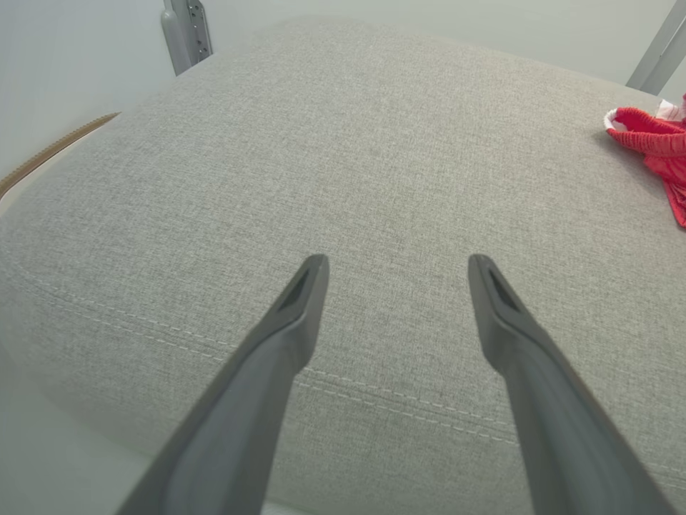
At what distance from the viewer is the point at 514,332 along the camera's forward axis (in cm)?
7.1

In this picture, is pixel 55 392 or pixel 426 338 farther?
pixel 55 392

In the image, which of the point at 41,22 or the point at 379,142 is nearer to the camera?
the point at 379,142

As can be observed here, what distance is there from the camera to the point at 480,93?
0.309 m

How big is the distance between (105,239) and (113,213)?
0.055 feet

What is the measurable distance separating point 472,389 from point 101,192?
242 mm

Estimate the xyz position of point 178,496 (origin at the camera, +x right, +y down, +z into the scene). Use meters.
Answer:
(-0.024, 0.035, 0.054)

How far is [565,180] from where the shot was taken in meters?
0.235

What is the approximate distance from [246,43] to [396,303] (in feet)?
1.136

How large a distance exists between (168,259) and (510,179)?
0.223 metres

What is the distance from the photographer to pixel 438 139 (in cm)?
25.9

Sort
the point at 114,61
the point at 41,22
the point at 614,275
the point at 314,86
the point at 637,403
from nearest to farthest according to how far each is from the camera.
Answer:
the point at 637,403
the point at 614,275
the point at 314,86
the point at 41,22
the point at 114,61

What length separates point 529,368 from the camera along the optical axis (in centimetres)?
6.5

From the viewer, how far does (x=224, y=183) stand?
8.90 inches

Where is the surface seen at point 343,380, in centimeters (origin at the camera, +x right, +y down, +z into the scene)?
(0.1, 6.2, 17.8)

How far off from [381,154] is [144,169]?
15.5 cm

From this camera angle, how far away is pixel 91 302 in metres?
0.198

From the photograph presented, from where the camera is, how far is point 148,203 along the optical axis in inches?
8.57

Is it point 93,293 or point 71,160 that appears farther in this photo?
point 71,160

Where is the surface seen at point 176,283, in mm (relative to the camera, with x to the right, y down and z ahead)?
(-87, 14, 194)

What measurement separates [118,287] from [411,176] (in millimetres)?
183

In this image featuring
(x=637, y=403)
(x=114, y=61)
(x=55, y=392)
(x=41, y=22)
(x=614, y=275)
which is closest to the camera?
(x=637, y=403)

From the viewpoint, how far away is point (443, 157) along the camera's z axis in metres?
0.246
